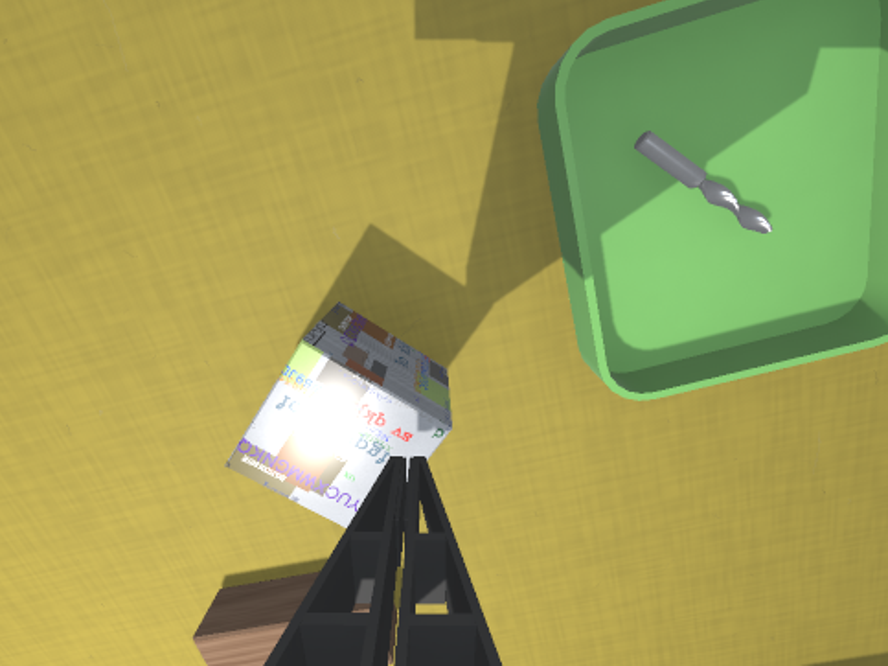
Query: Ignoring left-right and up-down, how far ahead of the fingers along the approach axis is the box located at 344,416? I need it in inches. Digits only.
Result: 0.8
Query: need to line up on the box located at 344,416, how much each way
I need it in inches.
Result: left: 0.9, then up: 0.3
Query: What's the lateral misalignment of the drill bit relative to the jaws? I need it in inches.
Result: right: 4.5
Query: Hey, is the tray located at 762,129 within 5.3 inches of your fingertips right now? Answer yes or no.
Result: no
